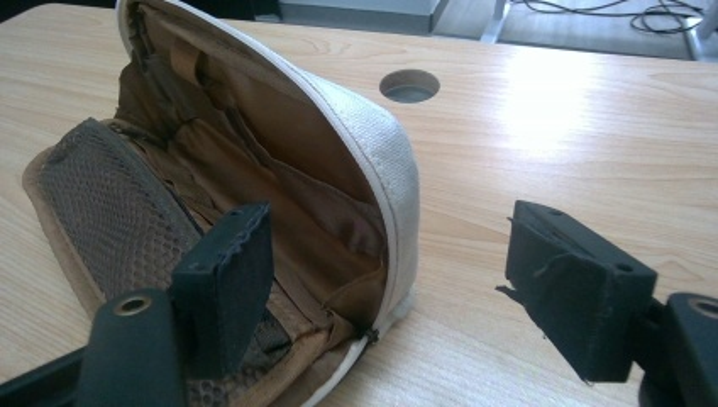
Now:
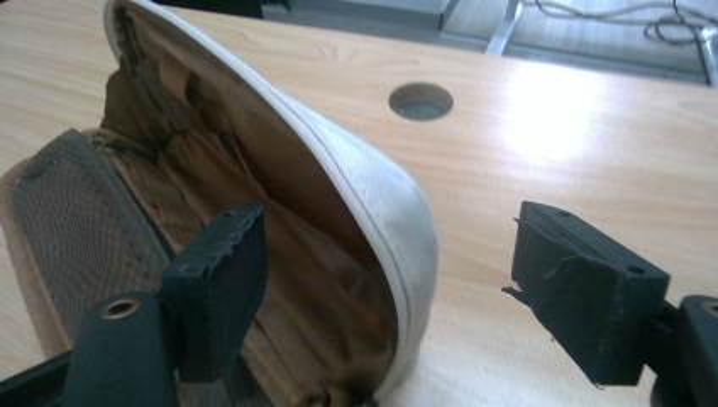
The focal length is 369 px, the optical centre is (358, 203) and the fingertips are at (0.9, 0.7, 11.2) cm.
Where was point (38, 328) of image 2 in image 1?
[73, 284]
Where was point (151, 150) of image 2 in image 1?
[161, 139]
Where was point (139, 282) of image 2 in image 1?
[161, 241]
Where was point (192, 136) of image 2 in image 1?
[198, 125]
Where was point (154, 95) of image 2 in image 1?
[163, 88]
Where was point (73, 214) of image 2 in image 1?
[98, 187]
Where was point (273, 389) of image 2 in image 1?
[283, 318]
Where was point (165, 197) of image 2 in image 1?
[177, 176]
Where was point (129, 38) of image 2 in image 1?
[140, 33]
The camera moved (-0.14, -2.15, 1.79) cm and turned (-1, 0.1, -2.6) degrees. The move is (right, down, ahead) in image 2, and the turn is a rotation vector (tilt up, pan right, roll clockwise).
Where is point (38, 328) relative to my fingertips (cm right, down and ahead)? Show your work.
Same point in image 1: (73, 284)
Lens distortion: small
Without the rotation = (73, 284) rotated by (1, -0.1, 2.6) degrees = (70, 264)
Disparity in y = 264 − 328 = -64 px
Pixels from centre = 264 − 203 = 61 px
Depth = (focal length × move down − pixels from centre × move ahead) ÷ disparity = (369 × (-2.15) − 61 × 1.79) ÷ (-64) = (-793.35 − 109.19) ÷ (-64) = -902.54 ÷ (-64) = 14.1 cm
Right of the camera = (x − centre x) × depth ÷ focal length = (38 − 358) × 14.1 ÷ 369 = -12.2 cm
Down from the camera = (y − centre y) × depth ÷ focal length = (328 − 203) × 14.1 ÷ 369 = 4.8 cm
Offset = (right, down, depth) − fingertips = (-12.2, 4.8, 14.1) − (0.9, 0.7, 11.2) = (-13.1, 4.1, 2.9) cm
Between the fingers? no
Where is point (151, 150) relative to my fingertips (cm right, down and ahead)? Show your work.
Same point in image 1: (161, 139)
Lens distortion: small
Without the rotation = (161, 139) rotated by (1, -0.1, 2.6) degrees = (163, 123)
Disparity in y = 123 − 150 = -27 px
Pixels from centre = 123 − 203 = -80 px
Depth = (focal length × move down − pixels from centre × move ahead) ÷ disparity = (369 × (-2.15) − (-80) × 1.79) ÷ (-27) = (-793.35 − (-143.2)) ÷ (-27) = -650.15 ÷ (-27) = 24.1 cm
Right of the camera = (x − centre x) × depth ÷ focal length = (151 − 358) × 24.1 ÷ 369 = -13.5 cm
Down from the camera = (y − centre y) × depth ÷ focal length = (150 − 203) × 24.1 ÷ 369 = -3.5 cm
Offset = (right, down, depth) − fingertips = (-13.5, -3.5, 24.1) − (0.9, 0.7, 11.2) = (-14.4, -4.2, 12.9) cm
Between the fingers? no
